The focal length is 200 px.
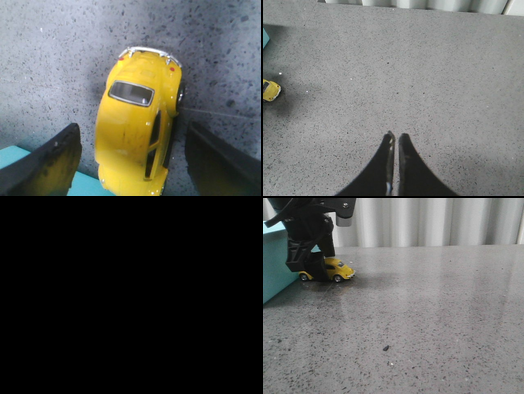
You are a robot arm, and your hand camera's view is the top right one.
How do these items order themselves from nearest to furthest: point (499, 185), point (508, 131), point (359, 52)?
1. point (499, 185)
2. point (508, 131)
3. point (359, 52)

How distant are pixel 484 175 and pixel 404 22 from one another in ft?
1.42

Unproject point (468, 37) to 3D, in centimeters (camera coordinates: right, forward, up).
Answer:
(19.6, 53.4, 14.7)

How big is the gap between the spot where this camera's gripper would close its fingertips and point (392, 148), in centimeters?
2.2

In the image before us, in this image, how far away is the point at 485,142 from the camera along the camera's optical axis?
0.39 meters

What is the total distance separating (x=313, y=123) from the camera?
42.7 cm

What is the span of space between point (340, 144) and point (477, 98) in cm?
30.8

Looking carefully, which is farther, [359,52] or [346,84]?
[359,52]

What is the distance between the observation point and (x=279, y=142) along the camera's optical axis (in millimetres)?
407

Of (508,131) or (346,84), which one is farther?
(346,84)

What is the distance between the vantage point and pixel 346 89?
1.539ft

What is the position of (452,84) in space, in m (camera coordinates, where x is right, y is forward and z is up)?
(0.134, 0.462, 0.020)

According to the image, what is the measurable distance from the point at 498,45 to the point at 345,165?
0.46 meters

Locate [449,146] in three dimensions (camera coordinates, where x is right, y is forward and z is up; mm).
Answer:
(106, 391, -103)

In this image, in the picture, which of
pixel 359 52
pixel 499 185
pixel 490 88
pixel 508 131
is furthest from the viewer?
pixel 359 52

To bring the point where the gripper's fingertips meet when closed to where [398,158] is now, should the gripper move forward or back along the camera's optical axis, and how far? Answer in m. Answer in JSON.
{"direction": "back", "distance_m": 0.032}

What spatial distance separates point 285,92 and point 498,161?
47.4 centimetres

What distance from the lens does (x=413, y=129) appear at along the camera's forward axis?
0.41 meters

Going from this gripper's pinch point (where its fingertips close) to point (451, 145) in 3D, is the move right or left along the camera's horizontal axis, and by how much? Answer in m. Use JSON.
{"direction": "right", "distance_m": 0.110}

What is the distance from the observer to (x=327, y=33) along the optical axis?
568 millimetres

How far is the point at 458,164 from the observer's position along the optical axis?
14.69 inches

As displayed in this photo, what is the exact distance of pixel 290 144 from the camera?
15.91 inches

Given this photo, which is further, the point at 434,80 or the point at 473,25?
the point at 473,25

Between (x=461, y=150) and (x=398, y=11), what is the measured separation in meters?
0.43

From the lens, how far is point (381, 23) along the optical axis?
0.58 m

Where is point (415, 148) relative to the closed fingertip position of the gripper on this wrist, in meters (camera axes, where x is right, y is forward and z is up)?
(0.040, 0.274, -0.076)

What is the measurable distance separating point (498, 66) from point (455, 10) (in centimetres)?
22.4
